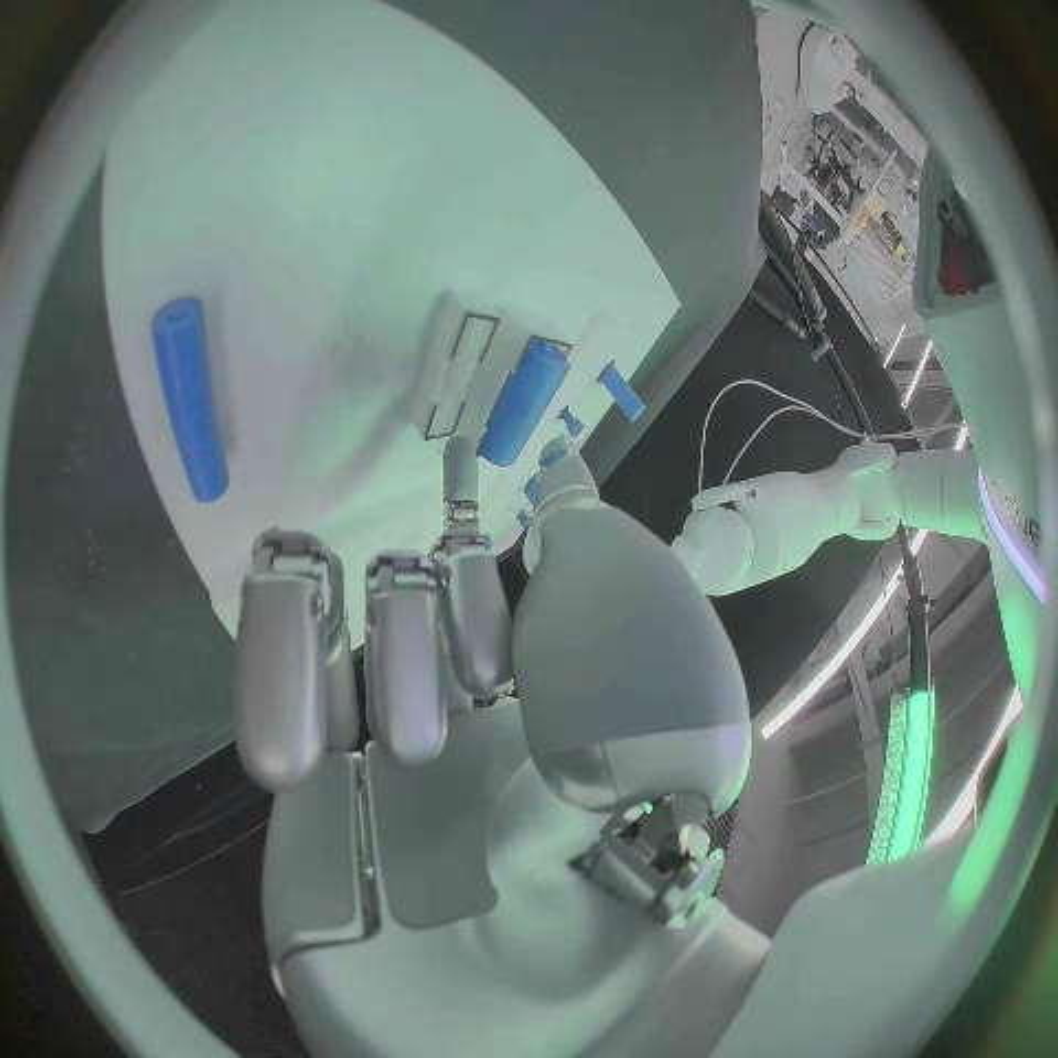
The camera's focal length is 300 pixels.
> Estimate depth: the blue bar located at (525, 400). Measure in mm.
141 mm
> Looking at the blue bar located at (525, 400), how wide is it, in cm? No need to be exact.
2 cm
